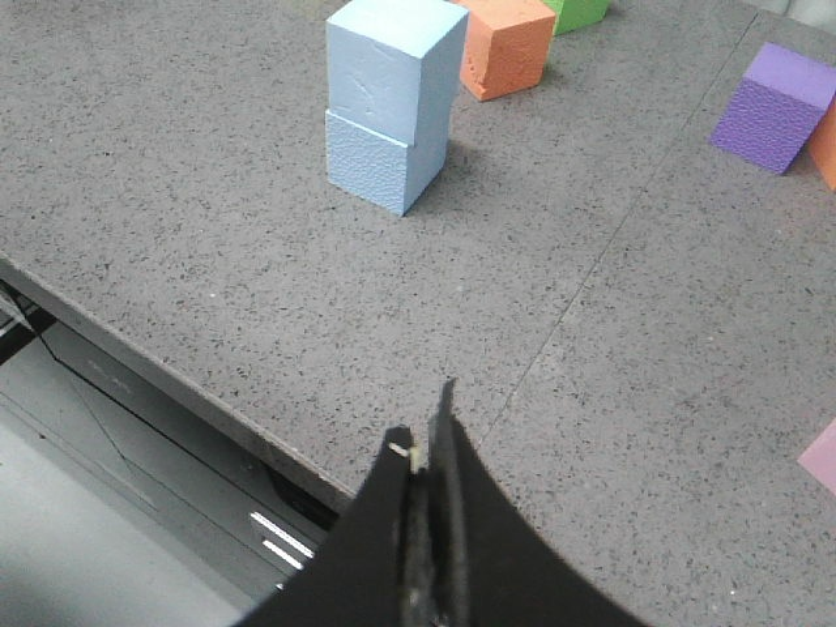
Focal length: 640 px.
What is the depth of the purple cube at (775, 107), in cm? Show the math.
Real size ~ 5.9 cm
Edges: (738, 87), (814, 128)
Size in the image = sqrt((814 - 738)**2 + (128 - 87)**2) = 86 px
Distance from the camera = focal length * real size / size in the image = 640 * 5.9 / 86 = 43.9 cm
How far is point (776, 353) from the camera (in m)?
0.388
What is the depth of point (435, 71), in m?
0.364
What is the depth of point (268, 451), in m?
0.338
